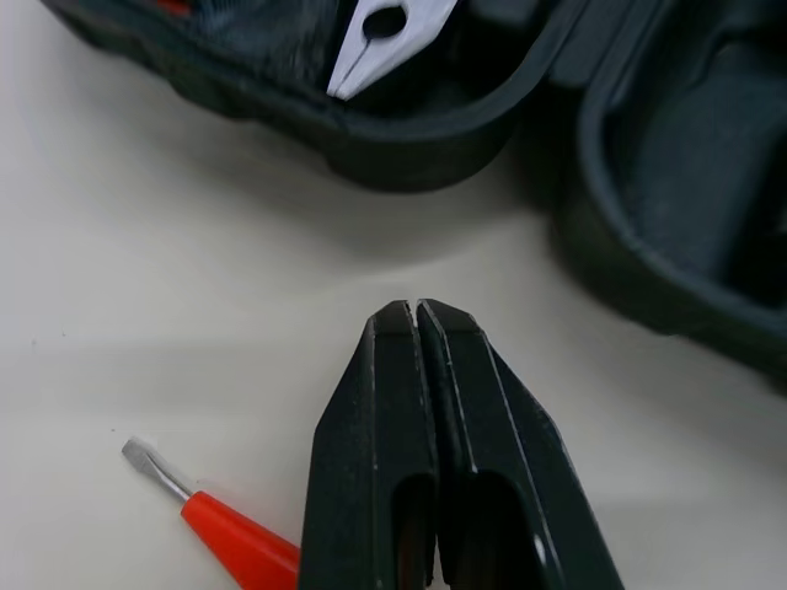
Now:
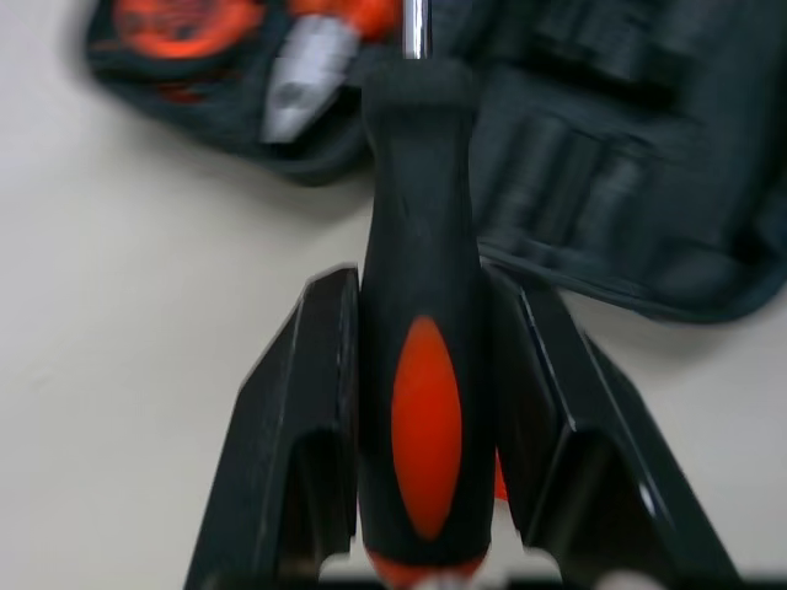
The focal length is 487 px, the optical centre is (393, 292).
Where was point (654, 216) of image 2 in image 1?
out of view
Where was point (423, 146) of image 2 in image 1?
moved
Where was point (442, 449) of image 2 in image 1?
moved
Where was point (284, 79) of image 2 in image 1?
out of view
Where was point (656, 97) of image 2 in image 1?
out of view
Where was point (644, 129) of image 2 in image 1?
out of view
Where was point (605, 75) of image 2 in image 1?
out of view
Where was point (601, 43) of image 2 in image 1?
out of view
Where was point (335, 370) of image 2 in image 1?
on the gripper
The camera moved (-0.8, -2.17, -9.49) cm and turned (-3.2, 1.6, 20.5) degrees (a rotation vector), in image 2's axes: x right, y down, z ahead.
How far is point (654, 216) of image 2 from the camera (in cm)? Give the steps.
Match in image 1: out of view, so can't triangulate
Depth by eye ≈ 18.1 cm
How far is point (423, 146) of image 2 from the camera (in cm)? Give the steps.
Match in image 1: it moved, so can't triangulate
Depth by eye ≈ 8.4 cm
